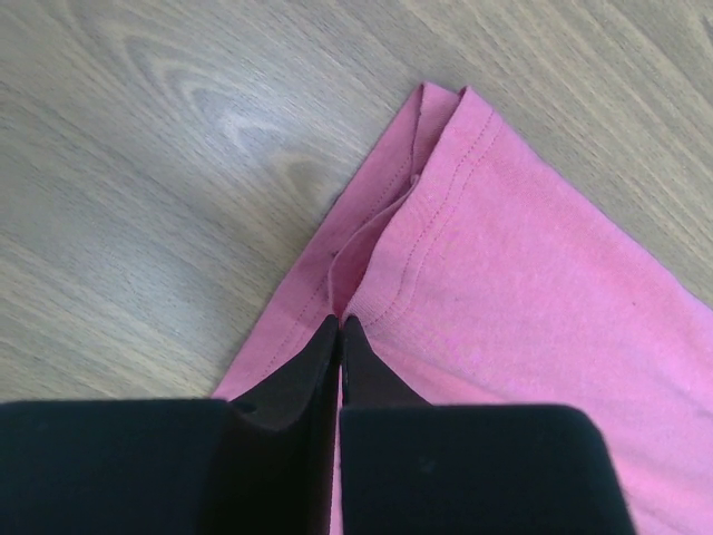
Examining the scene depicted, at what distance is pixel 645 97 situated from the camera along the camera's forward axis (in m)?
0.20

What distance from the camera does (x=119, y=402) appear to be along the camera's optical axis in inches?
1.36

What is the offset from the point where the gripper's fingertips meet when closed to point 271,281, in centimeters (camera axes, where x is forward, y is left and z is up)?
(3.9, 3.2, 1.3)

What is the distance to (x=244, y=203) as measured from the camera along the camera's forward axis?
18.0 centimetres

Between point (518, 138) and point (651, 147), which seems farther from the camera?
point (651, 147)

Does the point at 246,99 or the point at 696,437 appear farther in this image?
the point at 696,437

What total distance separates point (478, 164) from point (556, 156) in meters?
0.04

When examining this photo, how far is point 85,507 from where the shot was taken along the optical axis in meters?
0.03

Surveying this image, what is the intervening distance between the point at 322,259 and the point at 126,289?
3.21 inches

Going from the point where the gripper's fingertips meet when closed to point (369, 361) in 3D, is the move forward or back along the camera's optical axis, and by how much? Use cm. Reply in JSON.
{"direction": "back", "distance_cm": 4.8}

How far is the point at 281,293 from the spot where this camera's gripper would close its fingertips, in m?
0.05

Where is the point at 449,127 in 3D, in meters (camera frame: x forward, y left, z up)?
(0.181, -0.037, 0.061)

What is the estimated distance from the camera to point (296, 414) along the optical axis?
0.221ft

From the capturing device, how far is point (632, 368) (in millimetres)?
226

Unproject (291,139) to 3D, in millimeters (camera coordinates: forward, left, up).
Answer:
(178, 28, 55)

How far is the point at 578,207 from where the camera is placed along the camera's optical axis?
200 mm

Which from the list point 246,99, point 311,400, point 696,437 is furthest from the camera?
point 696,437

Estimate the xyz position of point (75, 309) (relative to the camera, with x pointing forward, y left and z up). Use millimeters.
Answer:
(176, 116, -14)

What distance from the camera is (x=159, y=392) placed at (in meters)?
0.19

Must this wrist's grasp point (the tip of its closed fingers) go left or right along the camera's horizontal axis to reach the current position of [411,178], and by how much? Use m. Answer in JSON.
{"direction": "right", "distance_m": 0.028}

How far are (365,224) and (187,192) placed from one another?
0.242ft

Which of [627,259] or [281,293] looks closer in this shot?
[281,293]

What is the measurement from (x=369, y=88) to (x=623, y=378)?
0.637ft

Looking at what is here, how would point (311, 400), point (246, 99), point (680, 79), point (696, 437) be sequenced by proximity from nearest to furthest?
point (311, 400), point (246, 99), point (680, 79), point (696, 437)

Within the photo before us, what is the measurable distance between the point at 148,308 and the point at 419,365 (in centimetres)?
12.2

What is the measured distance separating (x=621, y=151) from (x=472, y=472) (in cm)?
22.3

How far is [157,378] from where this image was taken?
0.616 feet
